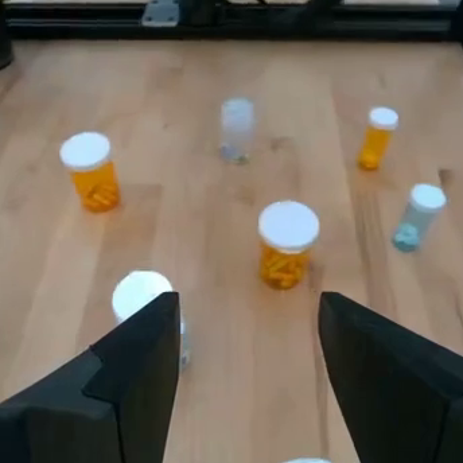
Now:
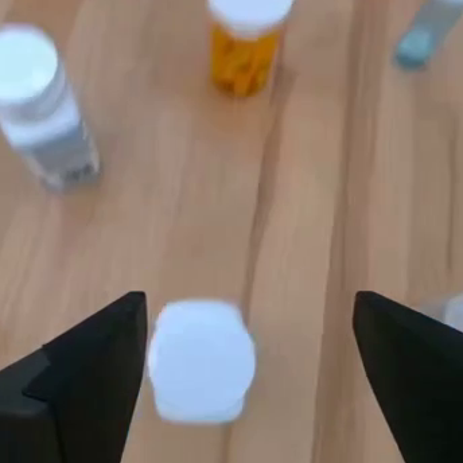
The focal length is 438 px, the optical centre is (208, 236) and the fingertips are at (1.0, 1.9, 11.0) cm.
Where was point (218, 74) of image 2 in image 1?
[266, 275]
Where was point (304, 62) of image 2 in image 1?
[328, 257]
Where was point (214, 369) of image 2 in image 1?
out of view
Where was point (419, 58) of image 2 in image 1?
[412, 243]
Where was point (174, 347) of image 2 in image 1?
out of view
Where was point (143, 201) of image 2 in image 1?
[225, 379]
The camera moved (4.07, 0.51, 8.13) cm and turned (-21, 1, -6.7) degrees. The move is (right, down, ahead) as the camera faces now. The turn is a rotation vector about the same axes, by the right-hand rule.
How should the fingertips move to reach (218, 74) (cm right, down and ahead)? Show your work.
Same point in image 1: (266, 275)
Lens distortion: small
Without the rotation = (266, 275) rotated by (21, -1, 6.7) degrees = (265, 118)
Disparity in x = 265 - 218 = 47 px
Pixels from centre = 265 - 208 = 57 px
Depth = (focal length * move right - pixels from centre * move ahead) / disparity = (438 * 4.07 - 57 * 8.13) / 47 = (1782.66 - 463.41) / 47 = 1319.25 / 47 = 28.1 cm
Right of the camera = (x - centre x) * depth / focal length = (218 - 208) * 28.1 / 438 = 0.6 cm
Down from the camera = (y - centre y) * depth / focal length = (74 - 236) * 28.1 / 438 = -10.4 cm
Offset = (right, down, depth) - fingertips = (0.6, -10.4, 28.1) - (1.0, 1.9, 11.0) = (-0.4, -12.3, 17.1) cm
Between the fingers? no
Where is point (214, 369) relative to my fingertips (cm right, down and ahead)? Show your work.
Same point in image 1: out of view, so can't triangulate
Depth by eye ≈ 15.5 cm
Right of the camera = (x - centre x) * depth / focal length = (214 - 208) * 15.5 / 438 = 0.2 cm
Down from the camera = (y - centre y) * depth / focal length = (369 - 236) * 15.5 / 438 = 4.7 cm
Offset = (right, down, depth) - fingertips = (0.2, 4.7, 15.5) - (1.0, 1.9, 11.0) = (-0.8, 2.8, 4.5) cm
Between the fingers? no
